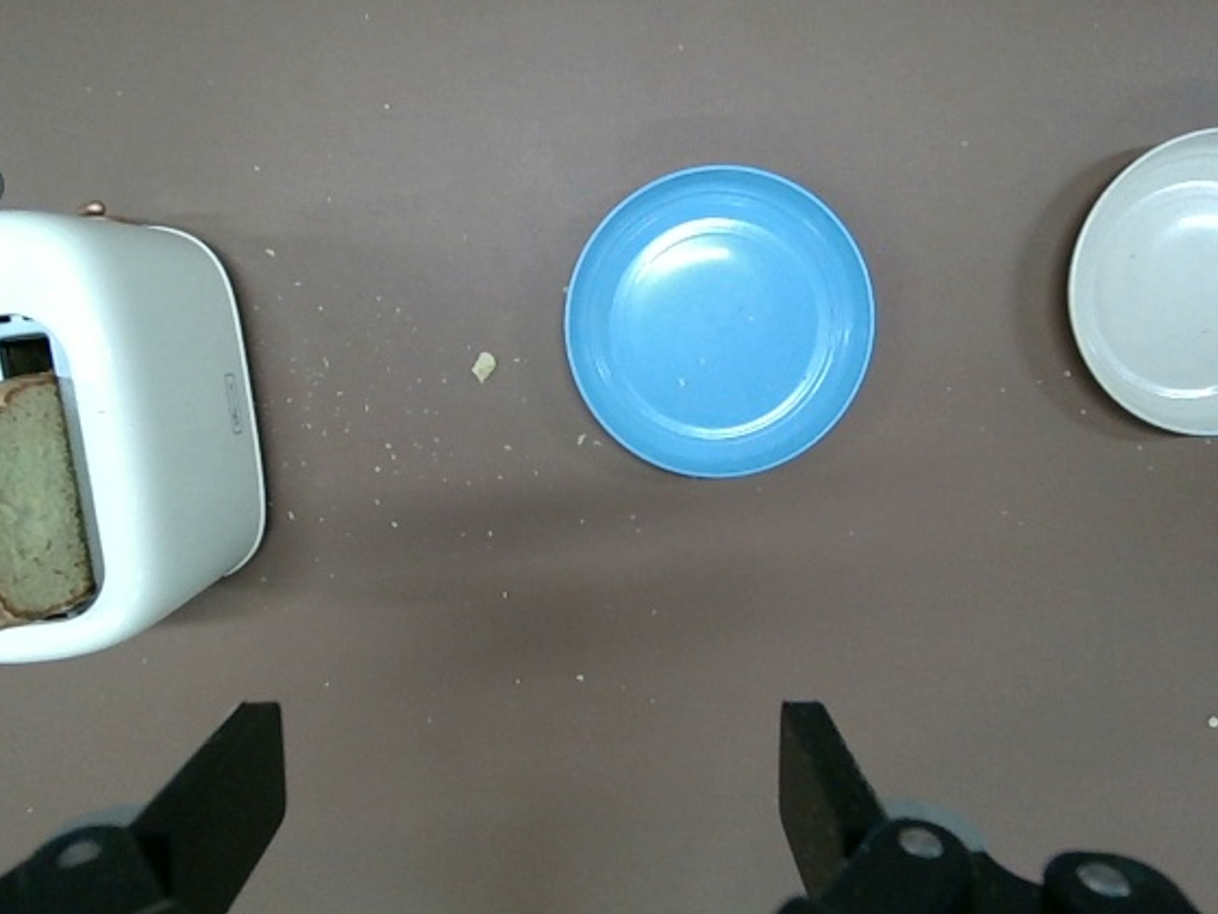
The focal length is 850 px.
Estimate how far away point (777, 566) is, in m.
0.582
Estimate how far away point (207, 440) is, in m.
0.482
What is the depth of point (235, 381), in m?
0.528
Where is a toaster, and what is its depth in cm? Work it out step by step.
Pixel: (118, 305)
Endpoints: (41, 214), (107, 644)
Size in pixels = sqrt((107 - 41)**2 + (644 - 214)**2) = 435 px
Physical size ~ 21.3 cm
Depth = focal length * physical size / size in pixels = 850 * 21.3 / 435 = 41.6 cm
